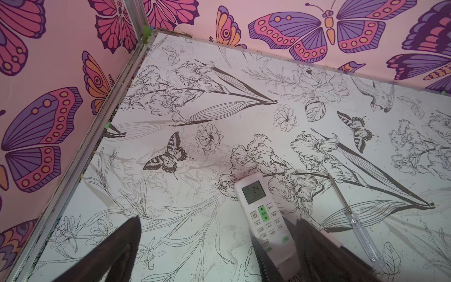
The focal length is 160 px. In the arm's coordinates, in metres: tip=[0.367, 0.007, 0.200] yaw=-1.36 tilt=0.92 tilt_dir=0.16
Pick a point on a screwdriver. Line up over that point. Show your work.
Screwdriver: at (356, 221)
Going straight down, the gripper lands at: (208, 223)
Offset right in the image ≈ 0.252 m
Offset up in the image ≈ 0.000 m
Image right, in the arm's axes = (cos(yaw), sin(yaw)) = (cos(-1.36), sin(-1.36)) = (0.209, -0.978)
Image up, in the arm's axes = (-sin(yaw), cos(yaw)) = (0.978, 0.209)
Move = offset right * image right + offset up * image up = 0.252 * (0.209, -0.978) + 0.000 * (0.978, 0.209) = (0.053, -0.246) m
Target = tip + move = (0.367, 0.007) + (0.053, -0.246) = (0.420, -0.239) m
Distance to move = sqrt(0.053^2 + (-0.246)^2) = 0.252 m
Already lined up (within 0.02 m)? 0.252 >= 0.02, so no
